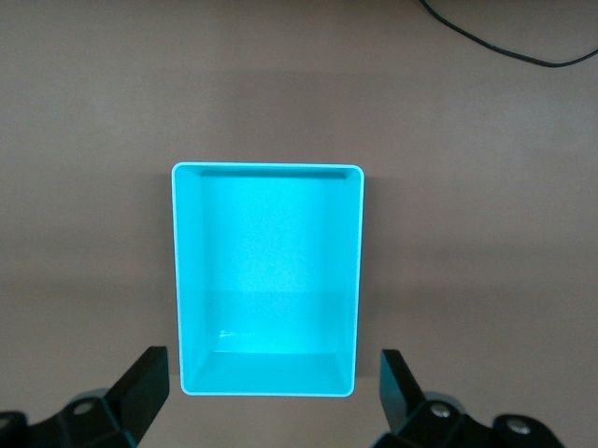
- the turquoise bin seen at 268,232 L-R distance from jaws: Left 1.4 inches
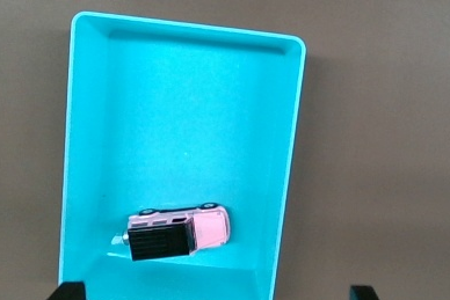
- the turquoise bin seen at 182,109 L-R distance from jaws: Left 2.8 inches
